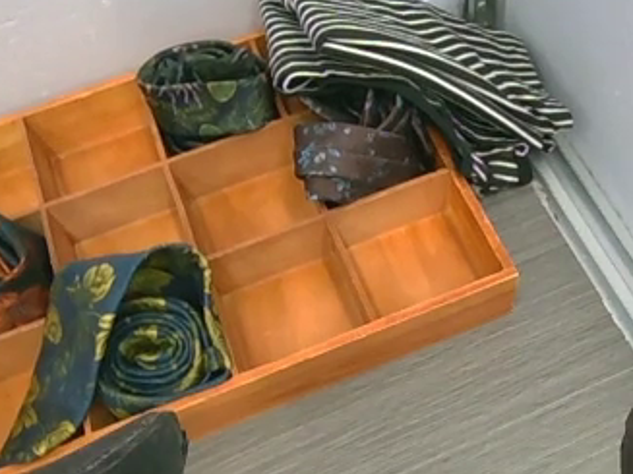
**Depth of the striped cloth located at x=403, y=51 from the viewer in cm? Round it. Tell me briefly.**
Approximately 47 cm.

